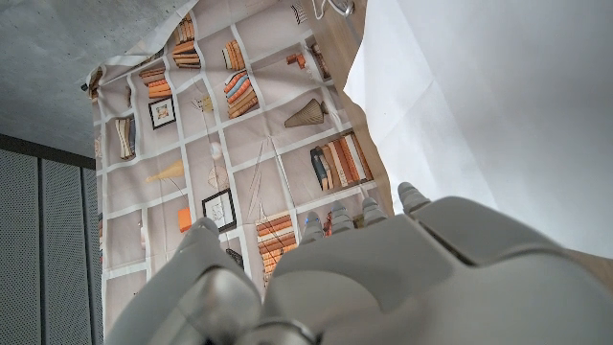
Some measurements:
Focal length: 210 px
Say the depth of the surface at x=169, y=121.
74.9 cm from the camera.
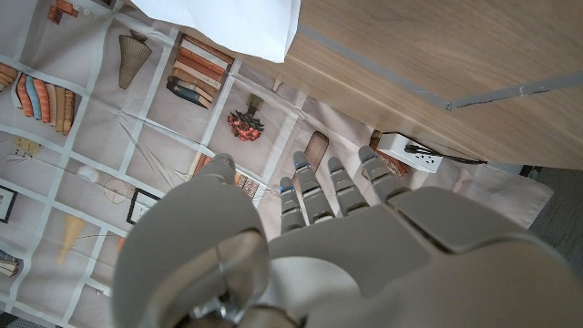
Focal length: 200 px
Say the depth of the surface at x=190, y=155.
54.7 cm from the camera.
